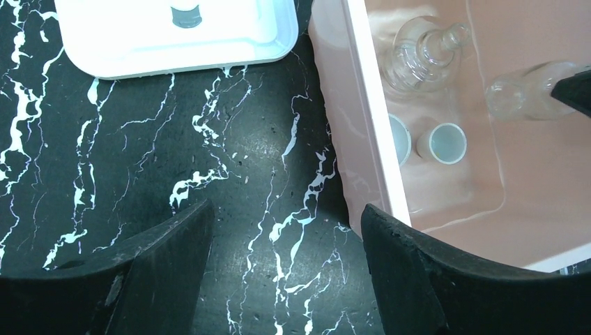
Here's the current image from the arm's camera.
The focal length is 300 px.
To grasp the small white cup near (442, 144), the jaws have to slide right.
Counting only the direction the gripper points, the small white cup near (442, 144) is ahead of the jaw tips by sixteen centimetres.
